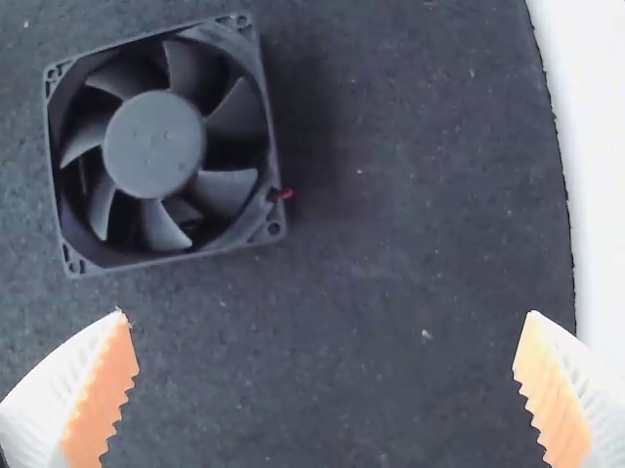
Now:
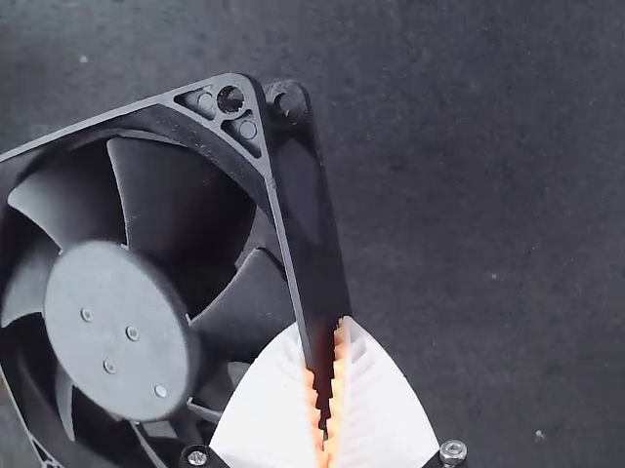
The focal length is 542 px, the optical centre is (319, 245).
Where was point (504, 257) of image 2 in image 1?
[359, 153]
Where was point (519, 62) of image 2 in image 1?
out of view
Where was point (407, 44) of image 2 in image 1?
out of view
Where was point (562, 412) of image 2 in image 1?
[443, 312]
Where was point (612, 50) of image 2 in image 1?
out of view
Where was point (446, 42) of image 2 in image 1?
out of view
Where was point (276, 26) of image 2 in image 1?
out of view
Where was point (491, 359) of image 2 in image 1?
[359, 255]
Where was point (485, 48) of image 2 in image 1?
out of view
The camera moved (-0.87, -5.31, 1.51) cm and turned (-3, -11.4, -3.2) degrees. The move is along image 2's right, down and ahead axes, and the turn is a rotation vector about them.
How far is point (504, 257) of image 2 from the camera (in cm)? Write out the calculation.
Same point in image 1: (359, 153)
Lens distortion: too large to triangulate
Estimated depth: about 20.0 cm
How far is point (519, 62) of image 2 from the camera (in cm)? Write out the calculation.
Same point in image 1: out of view, so can't triangulate
Estimated depth: about 18.0 cm
